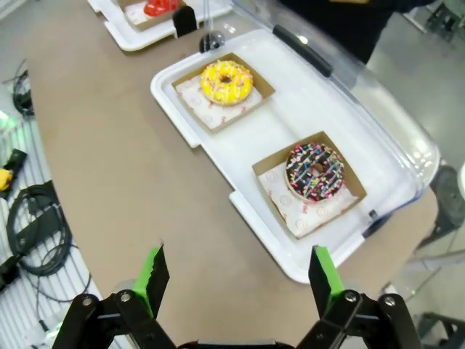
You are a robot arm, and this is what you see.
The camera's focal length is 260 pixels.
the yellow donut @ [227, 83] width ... 0.093 m.
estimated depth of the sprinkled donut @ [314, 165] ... 0.386 m.
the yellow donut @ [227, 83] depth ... 0.445 m.
